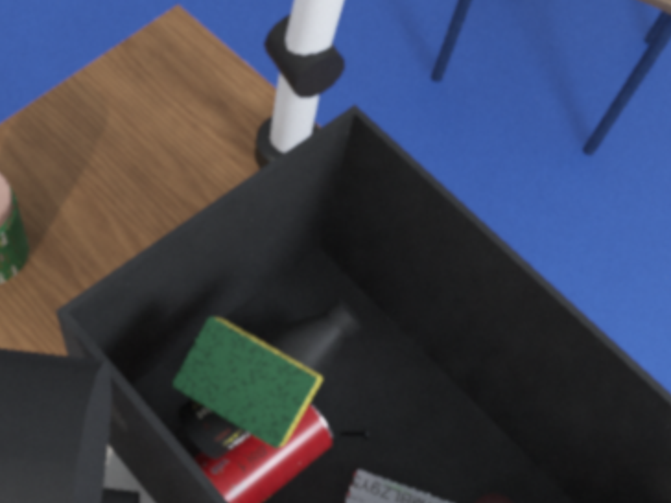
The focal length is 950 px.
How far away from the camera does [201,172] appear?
3.329 feet

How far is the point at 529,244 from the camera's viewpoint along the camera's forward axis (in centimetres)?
212.8

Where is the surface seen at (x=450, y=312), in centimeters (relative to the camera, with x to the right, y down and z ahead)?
(10.0, 5.4, 86.0)

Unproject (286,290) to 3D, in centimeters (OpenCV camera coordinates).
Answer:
(-4.9, 3.8, 95.2)

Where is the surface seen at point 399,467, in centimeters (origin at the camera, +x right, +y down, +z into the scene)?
(5.8, 19.7, 87.8)

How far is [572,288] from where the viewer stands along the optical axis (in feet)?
6.849

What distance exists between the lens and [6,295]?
0.911 meters

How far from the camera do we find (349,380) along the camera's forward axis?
0.914m

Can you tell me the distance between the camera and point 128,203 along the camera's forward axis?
983 mm

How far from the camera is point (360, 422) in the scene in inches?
35.20

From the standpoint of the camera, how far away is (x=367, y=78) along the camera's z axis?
7.533ft

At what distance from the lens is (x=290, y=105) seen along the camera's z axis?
935 millimetres
